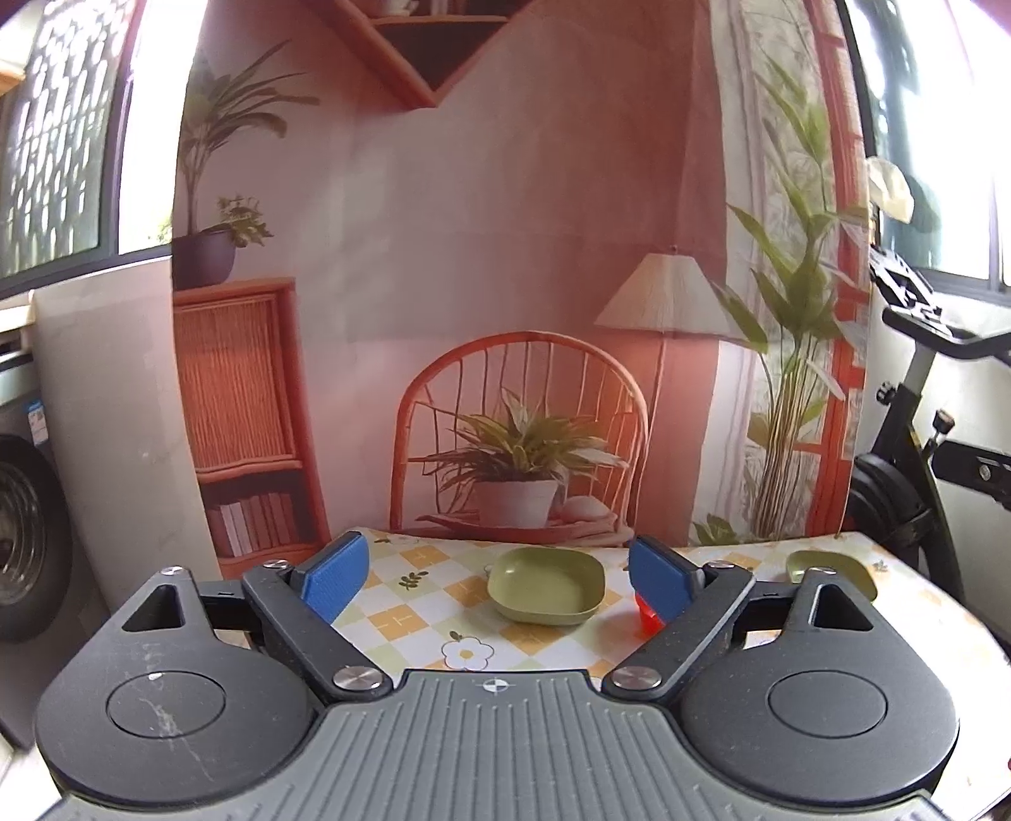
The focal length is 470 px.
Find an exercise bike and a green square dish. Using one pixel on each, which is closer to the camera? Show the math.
Exercise bike: at (893, 506), depth: about 76.2 cm
Green square dish: at (538, 585), depth: about 62.0 cm
Depths: 62.0 < 76.2
Answer: green square dish
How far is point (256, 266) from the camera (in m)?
0.598
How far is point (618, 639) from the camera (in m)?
0.518
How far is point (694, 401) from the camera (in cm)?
76.4
